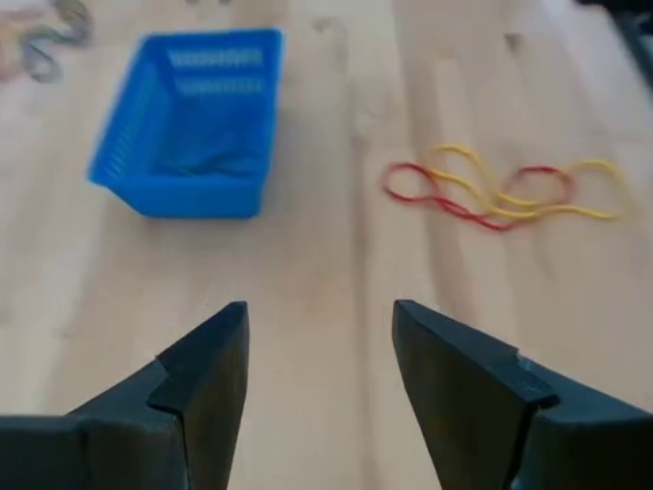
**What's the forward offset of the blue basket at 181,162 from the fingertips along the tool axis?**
I'd say 10.0 in.

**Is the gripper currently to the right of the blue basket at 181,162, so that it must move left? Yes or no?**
yes

